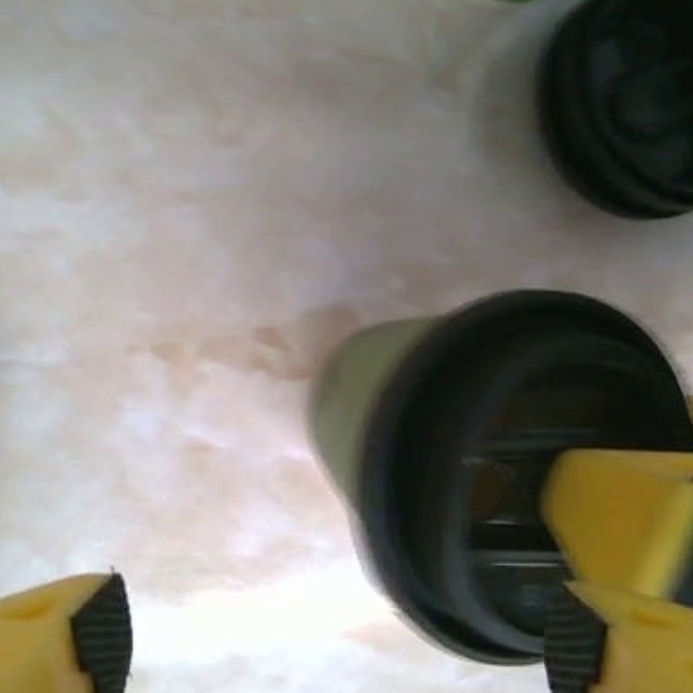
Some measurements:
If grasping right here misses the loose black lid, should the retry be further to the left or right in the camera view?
Right
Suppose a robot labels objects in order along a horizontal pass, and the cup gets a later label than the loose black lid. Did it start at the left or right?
Right
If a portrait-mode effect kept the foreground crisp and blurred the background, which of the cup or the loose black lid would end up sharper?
The cup
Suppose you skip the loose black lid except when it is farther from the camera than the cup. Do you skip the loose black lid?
No
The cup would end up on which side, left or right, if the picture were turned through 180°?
Left
